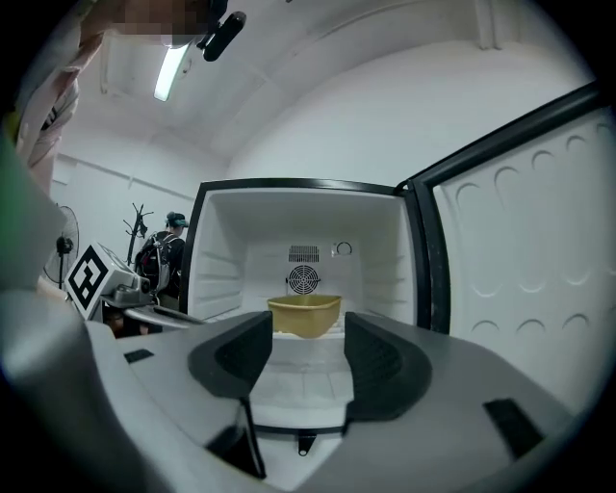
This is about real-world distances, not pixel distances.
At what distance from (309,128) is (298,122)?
258 mm

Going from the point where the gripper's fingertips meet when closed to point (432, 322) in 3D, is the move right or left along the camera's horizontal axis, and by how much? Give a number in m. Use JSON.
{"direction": "right", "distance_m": 0.186}

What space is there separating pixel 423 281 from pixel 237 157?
2962mm

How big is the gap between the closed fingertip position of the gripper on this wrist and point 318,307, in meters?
0.106

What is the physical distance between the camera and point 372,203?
0.266 meters

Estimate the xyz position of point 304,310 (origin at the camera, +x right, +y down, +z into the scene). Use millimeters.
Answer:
(-6, 98, 199)

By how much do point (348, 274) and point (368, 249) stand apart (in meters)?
0.095

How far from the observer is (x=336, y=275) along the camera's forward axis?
0.414m

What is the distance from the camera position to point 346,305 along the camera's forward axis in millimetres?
392

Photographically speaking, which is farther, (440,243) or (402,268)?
(402,268)

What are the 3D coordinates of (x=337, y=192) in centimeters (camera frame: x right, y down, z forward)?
(5.0, -9.0, 24.5)

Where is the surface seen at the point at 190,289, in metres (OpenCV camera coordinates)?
(-0.195, 0.075, 0.193)

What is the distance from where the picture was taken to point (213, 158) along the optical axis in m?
2.245

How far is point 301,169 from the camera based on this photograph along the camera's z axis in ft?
3.548

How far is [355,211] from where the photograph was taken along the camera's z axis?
297 millimetres

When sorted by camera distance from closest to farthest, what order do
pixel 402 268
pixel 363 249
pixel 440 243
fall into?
pixel 440 243 → pixel 402 268 → pixel 363 249

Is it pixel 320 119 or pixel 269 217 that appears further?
pixel 320 119

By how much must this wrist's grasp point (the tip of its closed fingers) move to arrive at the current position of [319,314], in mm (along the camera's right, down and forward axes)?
(22, 52, 95)

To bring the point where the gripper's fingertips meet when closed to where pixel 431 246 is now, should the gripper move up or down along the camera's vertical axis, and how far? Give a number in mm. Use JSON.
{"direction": "up", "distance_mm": 48}

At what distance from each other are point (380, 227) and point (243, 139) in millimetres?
2662

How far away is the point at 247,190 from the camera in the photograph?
237 millimetres

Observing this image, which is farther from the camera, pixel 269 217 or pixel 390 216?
pixel 269 217

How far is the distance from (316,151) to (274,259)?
0.982 meters

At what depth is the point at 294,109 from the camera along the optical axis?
4.547 feet

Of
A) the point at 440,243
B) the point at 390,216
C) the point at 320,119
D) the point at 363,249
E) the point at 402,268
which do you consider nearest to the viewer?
the point at 440,243

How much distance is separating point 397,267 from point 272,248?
0.333 meters

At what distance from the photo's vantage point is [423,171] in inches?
7.50
